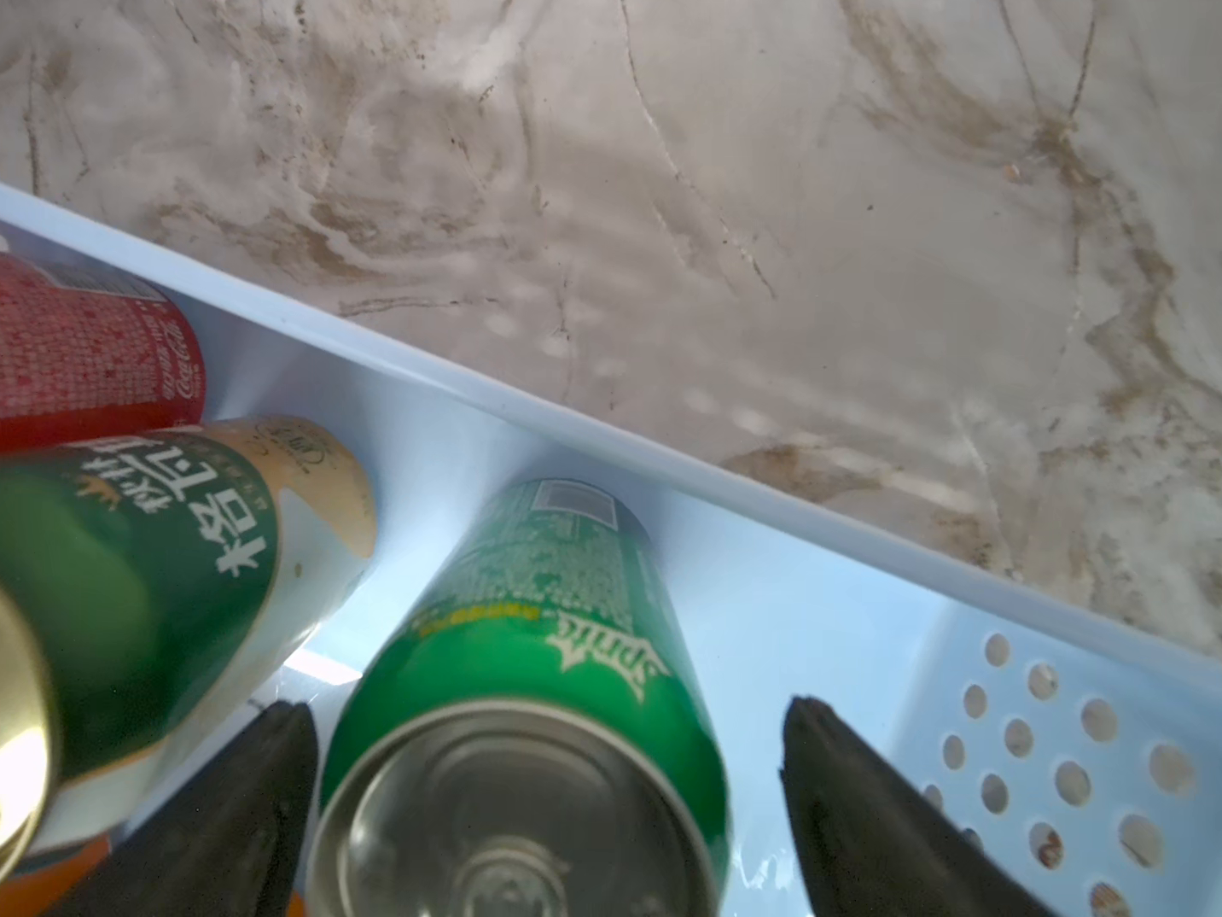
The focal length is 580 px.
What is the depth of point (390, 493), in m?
0.190
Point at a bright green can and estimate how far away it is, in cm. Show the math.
Position in the image: (520, 627)
Opposite edges: (352, 697), (701, 697)
Apparent size = 701 - 352 = 349 px
Physical size: about 5.1 cm
Distance from the camera = focal length * physical size / apparent size = 580 * 5.1 / 349 = 8.5 cm
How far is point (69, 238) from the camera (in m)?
0.109
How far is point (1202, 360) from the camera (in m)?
0.172
